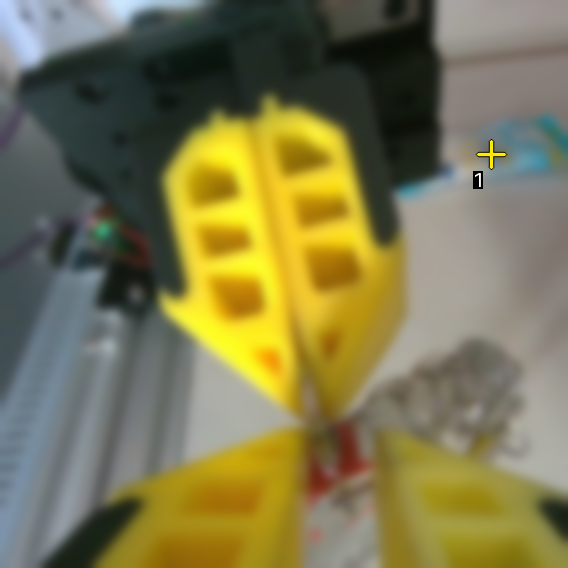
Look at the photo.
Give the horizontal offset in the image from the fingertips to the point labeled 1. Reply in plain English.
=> I'd say 14.4 cm right.
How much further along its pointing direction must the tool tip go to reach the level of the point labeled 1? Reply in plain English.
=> About 38.6 cm along the axis.
